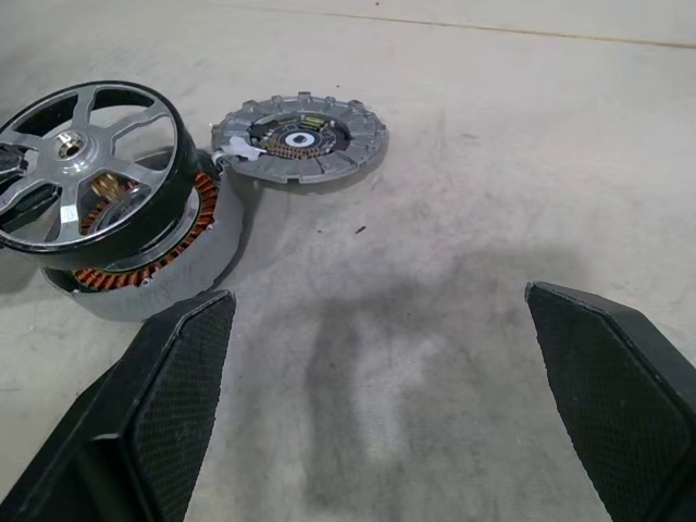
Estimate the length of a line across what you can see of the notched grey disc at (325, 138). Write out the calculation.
Physical size ~ 8.8 cm
Endpoints: (212, 138), (387, 138)
Apparent size = 387 - 212 = 175 px
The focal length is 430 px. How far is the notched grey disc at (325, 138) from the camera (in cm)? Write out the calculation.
Distance = focal length * physical size / apparent size = 430 * 8.8 / 175 = 21.6 cm
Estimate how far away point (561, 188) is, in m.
0.178
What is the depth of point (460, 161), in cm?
19.8
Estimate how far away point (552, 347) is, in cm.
9.0
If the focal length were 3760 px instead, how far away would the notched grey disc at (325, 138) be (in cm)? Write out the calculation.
Distance = focal length * physical size / apparent size = 3760 * 8.8 / 175 = 189.1 cm
